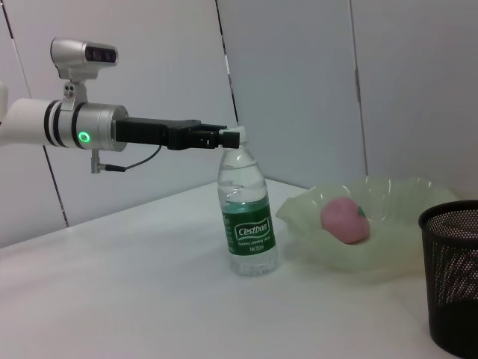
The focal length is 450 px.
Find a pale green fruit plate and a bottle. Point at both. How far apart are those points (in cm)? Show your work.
Pale green fruit plate: pixel (392, 203), depth ≈ 64.0 cm
Bottle: pixel (241, 181), depth ≈ 52.1 cm
Difference across the image ≈ 21.4 cm
Depth difference = 64.0 - 52.1 = 11.9 cm
Distance = √(difference across the image² + depth difference²) = √(21.4² + 11.9²) = 24.5 cm
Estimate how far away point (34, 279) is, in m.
0.656
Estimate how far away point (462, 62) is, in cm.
51.4
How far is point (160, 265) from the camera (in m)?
0.629
